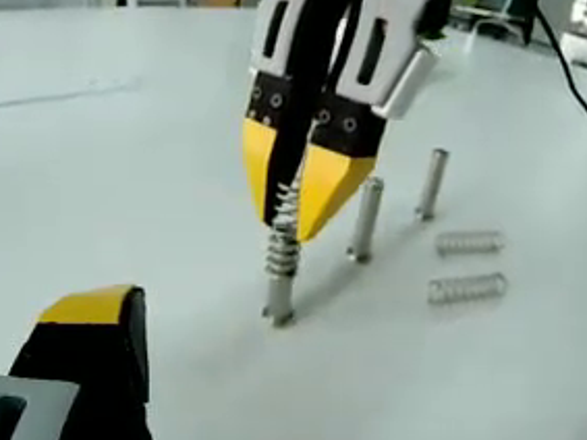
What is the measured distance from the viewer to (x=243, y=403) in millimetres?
190

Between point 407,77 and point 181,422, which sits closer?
point 407,77

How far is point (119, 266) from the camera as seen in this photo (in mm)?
252

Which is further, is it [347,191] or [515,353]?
[515,353]

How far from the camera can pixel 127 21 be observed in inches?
32.84

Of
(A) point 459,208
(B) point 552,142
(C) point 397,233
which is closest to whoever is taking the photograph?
(C) point 397,233

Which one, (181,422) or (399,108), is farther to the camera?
(181,422)

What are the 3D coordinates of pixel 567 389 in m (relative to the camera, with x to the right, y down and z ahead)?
(0.141, 0.104, 0.198)

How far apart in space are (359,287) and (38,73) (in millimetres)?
491

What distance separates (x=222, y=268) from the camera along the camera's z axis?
0.878 ft

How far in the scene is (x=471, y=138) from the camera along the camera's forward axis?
0.523 m

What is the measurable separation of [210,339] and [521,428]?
0.159 metres

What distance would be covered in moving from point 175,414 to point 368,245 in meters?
0.164

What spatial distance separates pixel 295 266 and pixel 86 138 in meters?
0.269

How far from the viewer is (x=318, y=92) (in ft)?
0.626

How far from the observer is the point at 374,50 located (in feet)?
0.491

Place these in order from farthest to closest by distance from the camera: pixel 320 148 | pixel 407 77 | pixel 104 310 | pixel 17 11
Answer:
pixel 17 11, pixel 320 148, pixel 407 77, pixel 104 310

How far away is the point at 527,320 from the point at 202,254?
20.8cm

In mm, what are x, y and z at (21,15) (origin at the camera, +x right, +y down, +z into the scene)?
(-632, -390, 770)

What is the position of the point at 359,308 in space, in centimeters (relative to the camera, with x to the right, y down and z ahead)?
(3.7, 5.2, 25.3)

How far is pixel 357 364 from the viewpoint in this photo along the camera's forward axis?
0.218 m

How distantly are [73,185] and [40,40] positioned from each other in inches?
19.37

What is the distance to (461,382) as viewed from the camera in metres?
0.207
